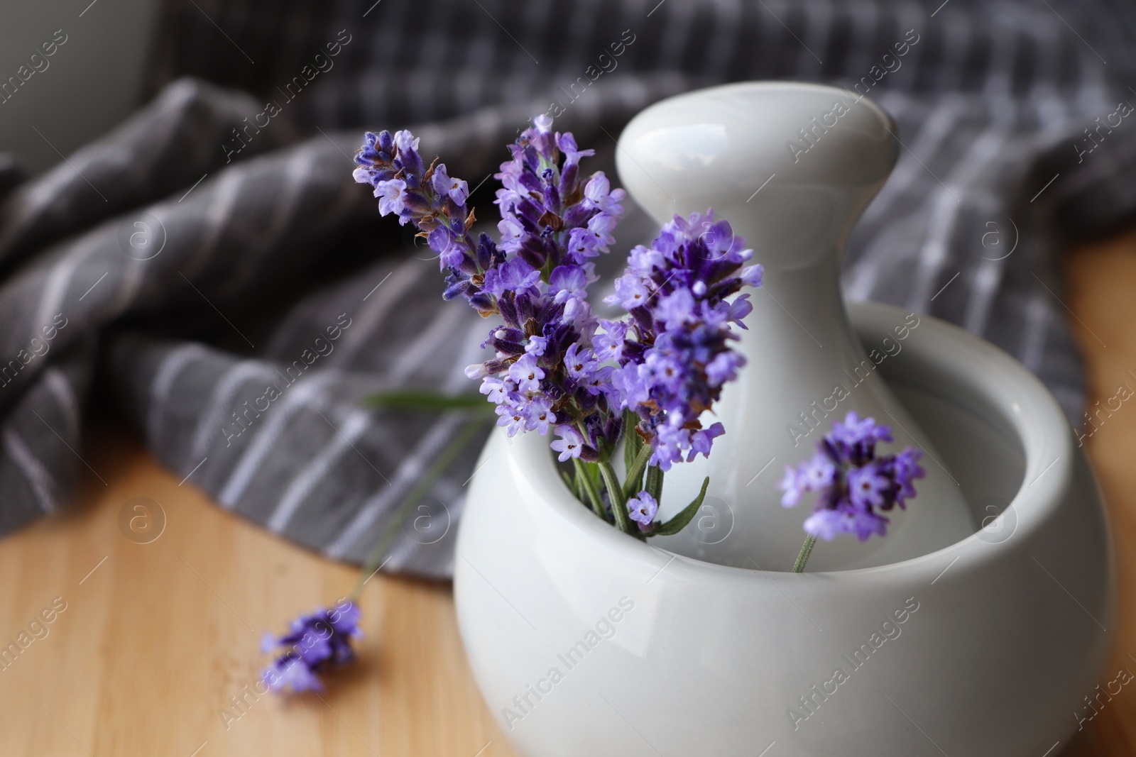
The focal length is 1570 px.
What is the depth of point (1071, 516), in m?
0.261
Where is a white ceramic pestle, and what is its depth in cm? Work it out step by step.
Pixel: (794, 313)
Opposite edges: (750, 85), (825, 569)
Apparent size = sqrt((825 - 750)**2 + (569 - 85)**2) = 490 px
Physical size ~ 8.5 cm
Depth = focal length * physical size / apparent size = 1570 * 8.5 / 490 = 27.2 cm
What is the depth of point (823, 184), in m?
0.266
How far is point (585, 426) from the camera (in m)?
0.238
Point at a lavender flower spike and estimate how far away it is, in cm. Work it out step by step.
Pixel: (681, 330)
Opposite edges: (660, 467), (698, 215)
Apparent size = sqrt((698 - 660)**2 + (467 - 215)**2) = 255 px
Physical size ~ 3.5 cm
Depth = focal length * physical size / apparent size = 1570 * 3.5 / 255 = 21.5 cm
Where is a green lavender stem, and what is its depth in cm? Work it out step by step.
Pixel: (616, 496)
Opposite edges: (605, 461), (626, 533)
Apparent size = sqrt((626 - 605)**2 + (533 - 461)**2) = 75 px
Physical size ~ 1.2 cm
Depth = focal length * physical size / apparent size = 1570 * 1.2 / 75 = 25.1 cm
